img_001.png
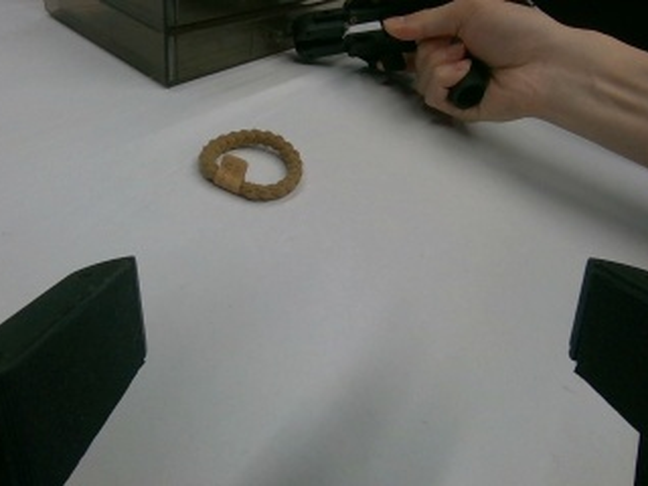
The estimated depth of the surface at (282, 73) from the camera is 344 mm.
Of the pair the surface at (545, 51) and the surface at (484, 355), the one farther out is the surface at (545, 51).
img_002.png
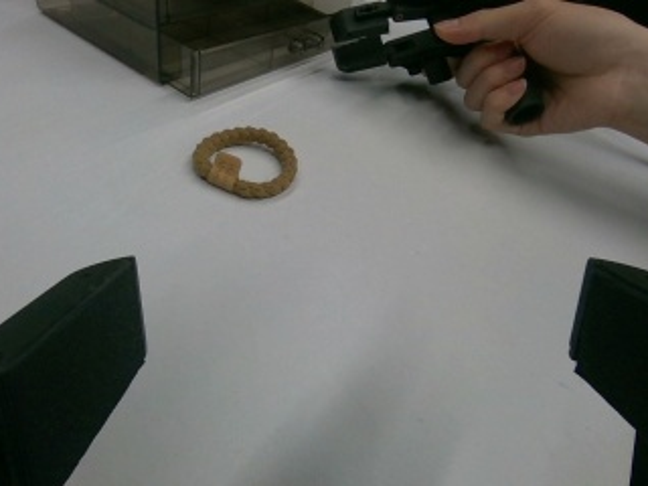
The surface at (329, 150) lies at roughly 281 mm from the camera.
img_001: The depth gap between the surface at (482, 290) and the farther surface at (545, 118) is 72 mm.
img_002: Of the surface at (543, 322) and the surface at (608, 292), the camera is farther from the surface at (543, 322).
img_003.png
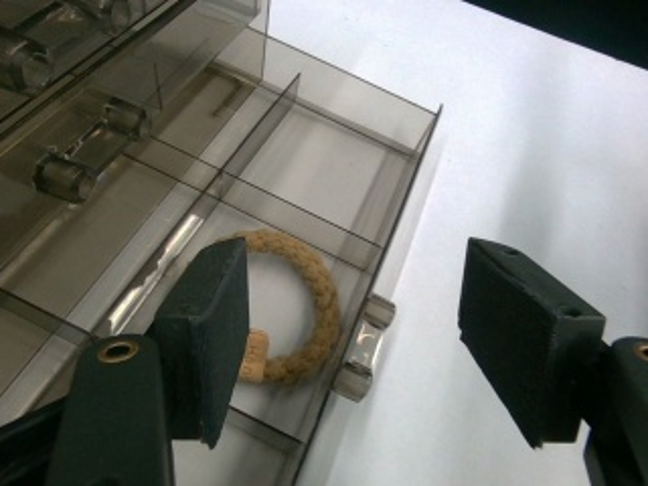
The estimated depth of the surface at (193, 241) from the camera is 164 mm.
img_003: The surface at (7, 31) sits 78 mm from the camera.
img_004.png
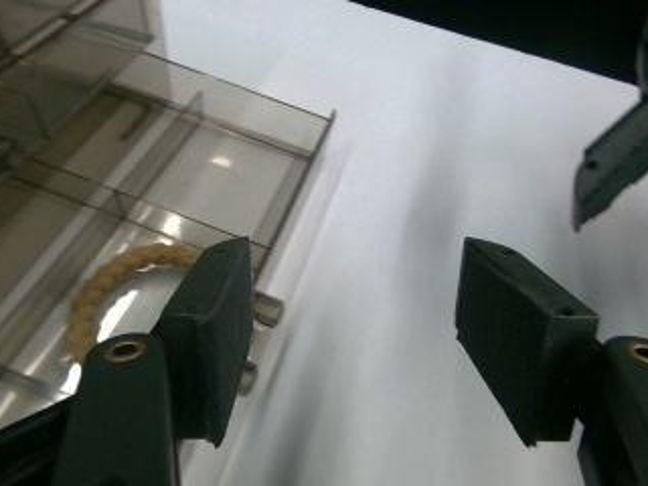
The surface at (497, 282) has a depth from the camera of 80 mm.
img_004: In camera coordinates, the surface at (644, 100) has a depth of 134 mm.
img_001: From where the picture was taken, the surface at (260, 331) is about 181 mm away.
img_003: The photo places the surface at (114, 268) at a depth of 152 mm.
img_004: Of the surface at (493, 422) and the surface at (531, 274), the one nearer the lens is the surface at (531, 274).
